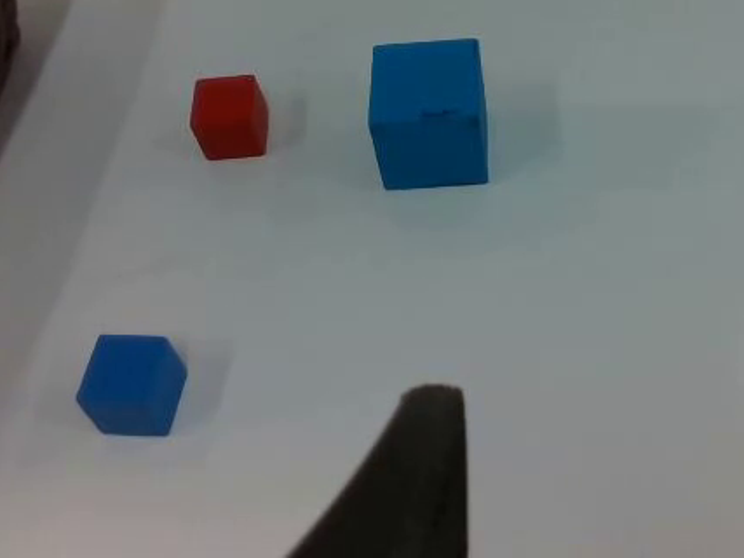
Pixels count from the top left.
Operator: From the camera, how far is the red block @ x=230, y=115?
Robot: 0.50 m.
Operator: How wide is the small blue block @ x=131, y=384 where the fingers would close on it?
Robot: 0.04 m.
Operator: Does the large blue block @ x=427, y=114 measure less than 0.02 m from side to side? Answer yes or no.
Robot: No.
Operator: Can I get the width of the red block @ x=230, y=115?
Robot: 0.04 m.
